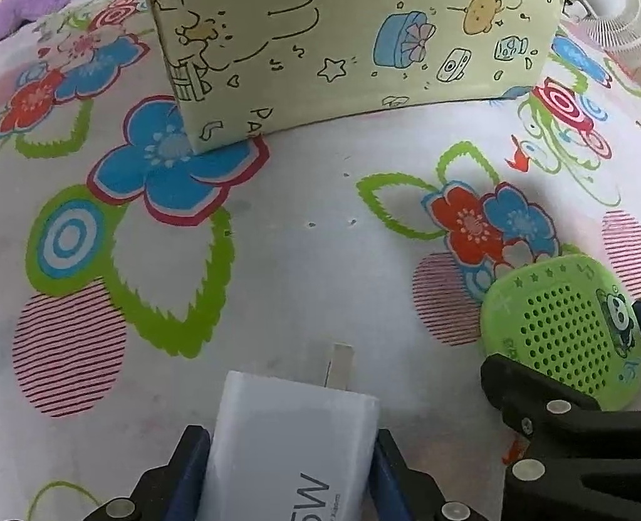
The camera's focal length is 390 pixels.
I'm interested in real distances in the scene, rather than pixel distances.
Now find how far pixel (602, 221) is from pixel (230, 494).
0.222 m
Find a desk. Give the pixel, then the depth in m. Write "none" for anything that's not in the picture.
(312, 249), 0.150 m
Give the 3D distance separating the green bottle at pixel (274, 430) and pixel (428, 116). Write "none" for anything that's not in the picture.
none
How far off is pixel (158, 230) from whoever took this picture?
0.151 m
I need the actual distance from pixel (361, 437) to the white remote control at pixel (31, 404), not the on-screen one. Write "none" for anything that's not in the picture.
none
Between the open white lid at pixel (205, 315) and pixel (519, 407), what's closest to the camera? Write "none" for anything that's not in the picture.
none
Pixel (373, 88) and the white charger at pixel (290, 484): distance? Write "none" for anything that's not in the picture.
0.165 m
